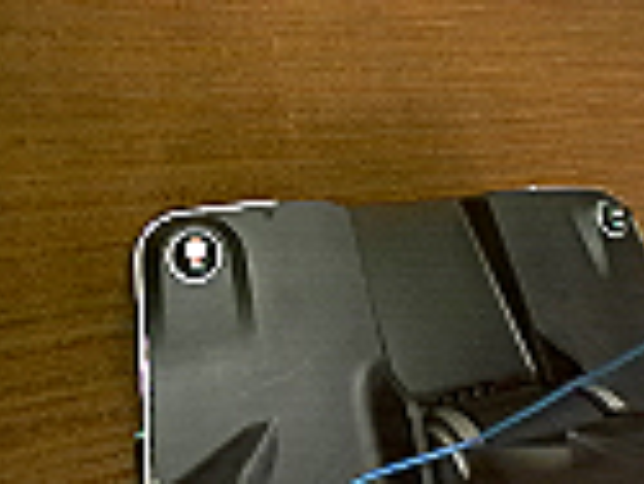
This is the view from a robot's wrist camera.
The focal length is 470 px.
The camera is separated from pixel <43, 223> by 73.8 cm.
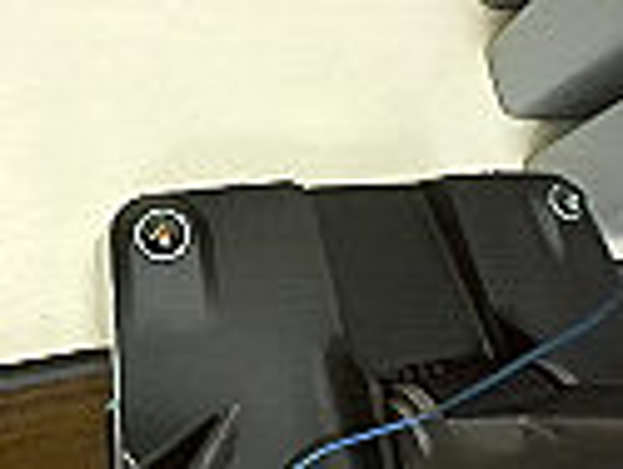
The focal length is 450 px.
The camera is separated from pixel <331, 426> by 42.4 cm.
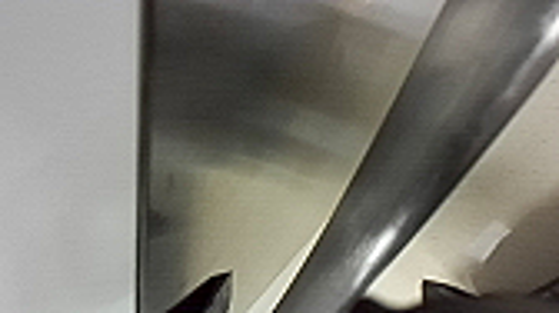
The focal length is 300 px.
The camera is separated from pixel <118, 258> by 14.0 cm.
